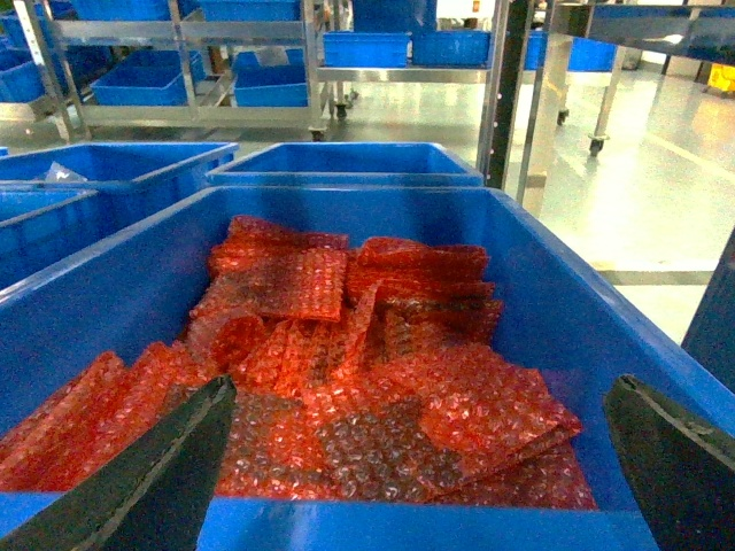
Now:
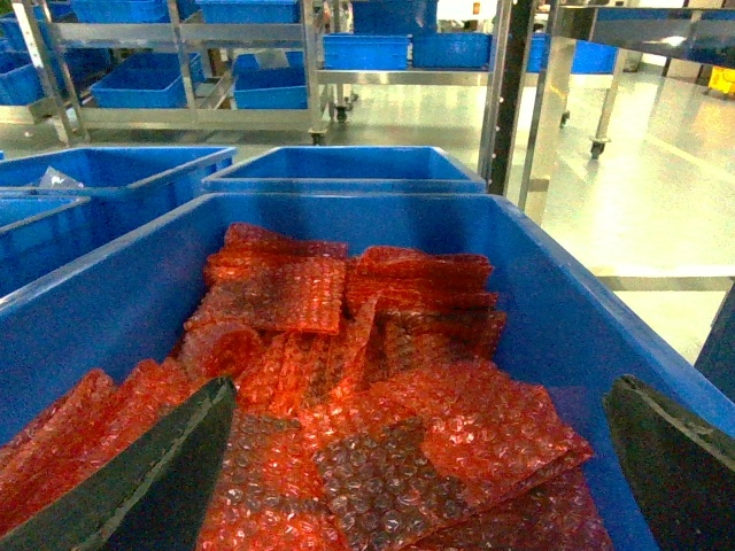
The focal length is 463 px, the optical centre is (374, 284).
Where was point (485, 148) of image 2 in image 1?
[483, 144]
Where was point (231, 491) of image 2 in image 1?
[239, 462]
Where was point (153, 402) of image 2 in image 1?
[163, 381]
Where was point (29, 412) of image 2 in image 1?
[45, 389]
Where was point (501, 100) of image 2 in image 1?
[499, 97]
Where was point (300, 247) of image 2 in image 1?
[302, 239]
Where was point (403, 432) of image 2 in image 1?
[402, 409]
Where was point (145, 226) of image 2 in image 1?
[152, 217]
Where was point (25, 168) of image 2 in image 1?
[29, 163]
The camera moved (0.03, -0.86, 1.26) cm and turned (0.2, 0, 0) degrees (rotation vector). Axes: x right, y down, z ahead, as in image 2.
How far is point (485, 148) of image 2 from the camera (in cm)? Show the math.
Same point in image 1: (483, 144)
Lens distortion: small
Corrected for the turn = (483, 144) rotated by (-0.2, 0, 0) degrees = (483, 146)
Disparity in x = 483 - 485 = -2 px, too small to triangulate
Depth ≈ 81.5 cm
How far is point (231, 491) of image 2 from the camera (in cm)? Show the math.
Same point in image 1: (239, 462)
Lens distortion: small
Corrected for the turn = (239, 462) rotated by (-0.2, 0, 0) degrees = (239, 464)
Disparity in y = 464 - 491 = -27 px
Pixels from centre = 464 - 284 = 180 px
Depth = (focal length × move down - pixels from centre × move ahead) / disparity = (463 × (-0.86) - 180 × 1.26) / (-27) = (-398.18 - 226.8) / (-27) = -624.98 / (-27) = 23.1 cm
